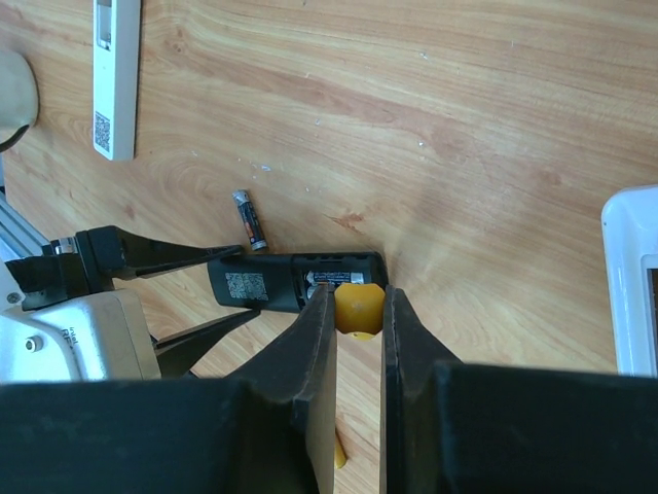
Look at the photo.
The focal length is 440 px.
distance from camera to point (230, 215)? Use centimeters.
It's roughly 33 centimeters from the lens.
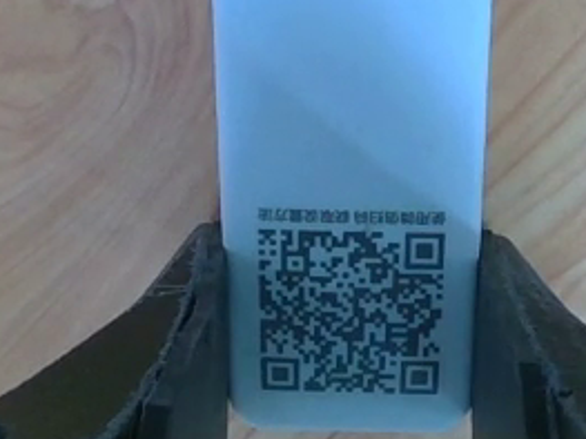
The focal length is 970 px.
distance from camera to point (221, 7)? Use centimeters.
It's roughly 12 centimeters from the lens.
